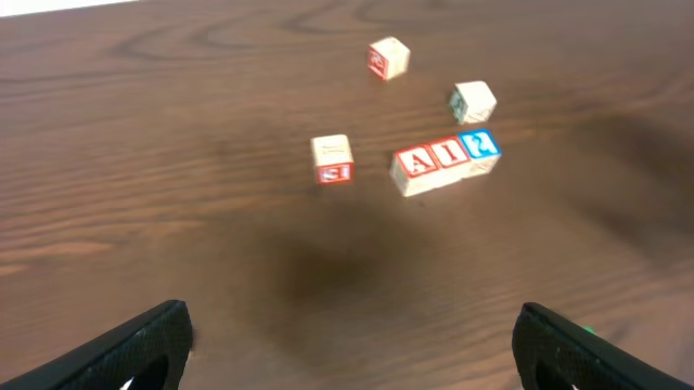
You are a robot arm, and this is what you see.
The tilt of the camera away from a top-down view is 31°.
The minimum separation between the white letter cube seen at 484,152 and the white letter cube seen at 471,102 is 3.0 centimeters.
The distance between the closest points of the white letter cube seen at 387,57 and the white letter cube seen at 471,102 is 6.5 centimeters.
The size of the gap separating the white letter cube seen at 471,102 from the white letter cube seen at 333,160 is 12.5 centimeters.
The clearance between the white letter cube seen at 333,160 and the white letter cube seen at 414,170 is 3.4 centimeters.
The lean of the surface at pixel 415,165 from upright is 89°.
